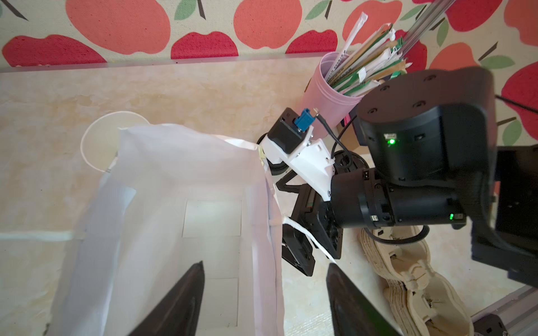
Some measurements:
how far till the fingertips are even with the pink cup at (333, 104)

Looking down the gripper's axis, the fingertips are behind the pink cup at (333, 104) by 31.5 cm.

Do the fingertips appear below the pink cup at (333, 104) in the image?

Yes.

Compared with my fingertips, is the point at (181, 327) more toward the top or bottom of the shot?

The point at (181, 327) is closer to the bottom edge than the fingertips.

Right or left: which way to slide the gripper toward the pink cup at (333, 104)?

Horizontally, the pink cup at (333, 104) is offset from the gripper to the right.

